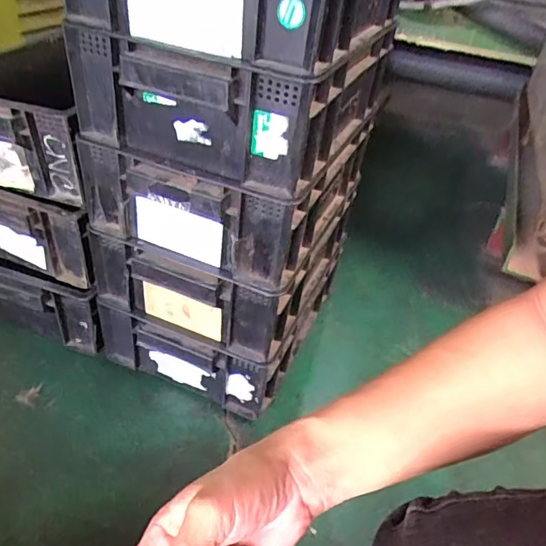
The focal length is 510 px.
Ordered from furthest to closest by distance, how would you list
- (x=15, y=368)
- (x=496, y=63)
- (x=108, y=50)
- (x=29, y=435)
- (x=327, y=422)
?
(x=496, y=63)
(x=15, y=368)
(x=29, y=435)
(x=108, y=50)
(x=327, y=422)

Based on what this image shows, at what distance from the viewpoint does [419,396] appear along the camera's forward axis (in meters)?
0.308

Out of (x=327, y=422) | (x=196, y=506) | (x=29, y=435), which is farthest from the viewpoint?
(x=29, y=435)

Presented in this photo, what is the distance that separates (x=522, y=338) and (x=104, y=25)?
16.15 inches

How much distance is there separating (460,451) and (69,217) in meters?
0.483

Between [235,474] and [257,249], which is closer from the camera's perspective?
[235,474]

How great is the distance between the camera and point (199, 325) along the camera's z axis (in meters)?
0.599

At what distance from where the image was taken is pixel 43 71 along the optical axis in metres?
0.748

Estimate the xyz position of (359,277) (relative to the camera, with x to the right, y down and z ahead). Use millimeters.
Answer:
(159, 8, 933)

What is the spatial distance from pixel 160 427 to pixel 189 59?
1.453ft

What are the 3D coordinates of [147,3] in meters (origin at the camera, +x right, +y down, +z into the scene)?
(-0.118, -0.254, 0.477)

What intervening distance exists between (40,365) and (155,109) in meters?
0.418

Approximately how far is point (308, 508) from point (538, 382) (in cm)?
16.0

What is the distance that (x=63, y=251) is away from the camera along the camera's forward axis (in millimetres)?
634

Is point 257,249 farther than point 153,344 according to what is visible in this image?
No

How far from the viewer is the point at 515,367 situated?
1.021ft

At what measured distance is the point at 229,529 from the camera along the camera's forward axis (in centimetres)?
24.6

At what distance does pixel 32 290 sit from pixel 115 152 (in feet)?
0.860

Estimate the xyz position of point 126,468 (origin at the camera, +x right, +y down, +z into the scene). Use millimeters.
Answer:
(-173, 231, 598)

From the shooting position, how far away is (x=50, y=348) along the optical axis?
28.34 inches

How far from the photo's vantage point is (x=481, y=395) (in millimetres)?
307

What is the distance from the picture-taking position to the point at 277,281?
0.513 metres

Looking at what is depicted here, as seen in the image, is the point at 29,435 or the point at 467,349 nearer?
the point at 467,349
